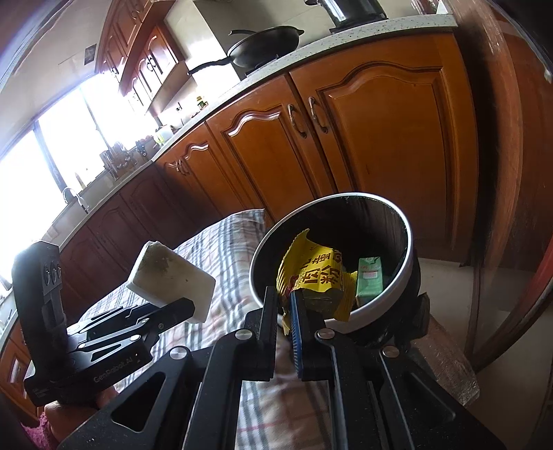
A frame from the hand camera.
The camera is separated from the point at (388, 134) by 44.5 centimeters.
Measured from the camera, the point at (389, 132) is 44.0 centimeters away.
The photo places the point at (136, 146) at a depth of 148.3 centimeters.
distance from the point at (312, 85) to the point at (134, 128) is roughly 204.9 centimeters
The camera is separated from the point at (189, 189) by 130.0 centimeters.
The distance from the camera to the point at (134, 128) is 157.5 centimeters.
The distance from the camera to the point at (426, 196) comes out to 49.3 centimeters.
A string stretched from the point at (189, 189) to the point at (388, 134) would measure 122.5 centimeters.
